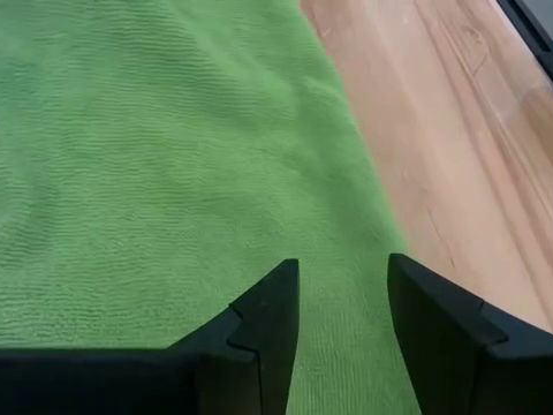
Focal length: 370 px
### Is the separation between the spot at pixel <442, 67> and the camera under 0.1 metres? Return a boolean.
False

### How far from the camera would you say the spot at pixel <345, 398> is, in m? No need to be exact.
0.14 metres.

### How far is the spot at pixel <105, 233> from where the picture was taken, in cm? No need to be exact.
17 centimetres.

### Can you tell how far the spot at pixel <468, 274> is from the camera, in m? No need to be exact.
0.16 metres.

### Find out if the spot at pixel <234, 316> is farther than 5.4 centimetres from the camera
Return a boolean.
True

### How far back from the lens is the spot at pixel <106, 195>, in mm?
175 millimetres.

